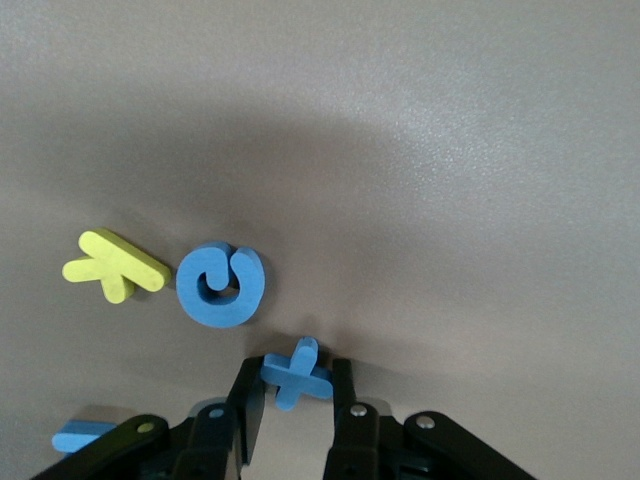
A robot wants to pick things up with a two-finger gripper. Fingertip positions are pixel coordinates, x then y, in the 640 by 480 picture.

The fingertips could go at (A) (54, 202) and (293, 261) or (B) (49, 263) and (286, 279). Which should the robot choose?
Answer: B

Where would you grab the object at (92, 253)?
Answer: [[51, 246], [283, 295]]

